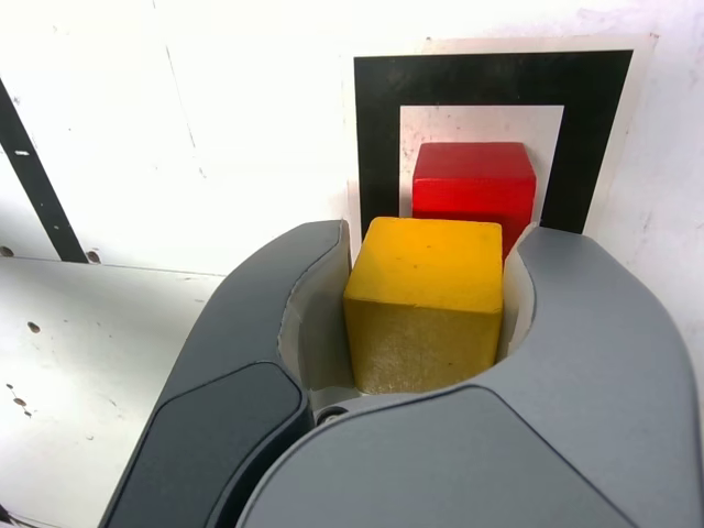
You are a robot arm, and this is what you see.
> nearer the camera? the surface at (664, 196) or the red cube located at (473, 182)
Looks like the red cube located at (473, 182).
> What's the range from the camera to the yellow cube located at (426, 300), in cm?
I'd say 10.7 centimetres.
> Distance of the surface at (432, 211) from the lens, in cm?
The depth is 14.9 centimetres.
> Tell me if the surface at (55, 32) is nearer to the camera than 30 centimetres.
yes
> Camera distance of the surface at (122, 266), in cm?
25.4 centimetres or so.
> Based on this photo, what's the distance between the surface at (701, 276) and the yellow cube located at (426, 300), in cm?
Straight line: 15.5 centimetres.
